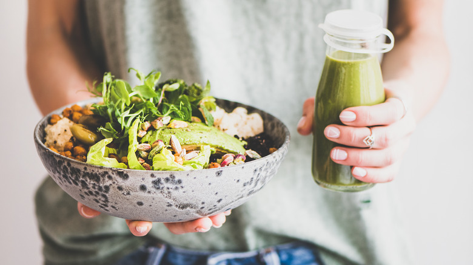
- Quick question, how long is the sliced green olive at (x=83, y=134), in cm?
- 2.6 cm
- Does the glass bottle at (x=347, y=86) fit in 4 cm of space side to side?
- no
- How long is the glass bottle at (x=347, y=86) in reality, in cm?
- 17.6 cm
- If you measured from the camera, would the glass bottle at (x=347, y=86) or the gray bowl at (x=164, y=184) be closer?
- the gray bowl
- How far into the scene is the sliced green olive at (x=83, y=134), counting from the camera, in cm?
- 56.5 cm
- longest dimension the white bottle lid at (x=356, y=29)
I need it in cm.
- 7.2 cm
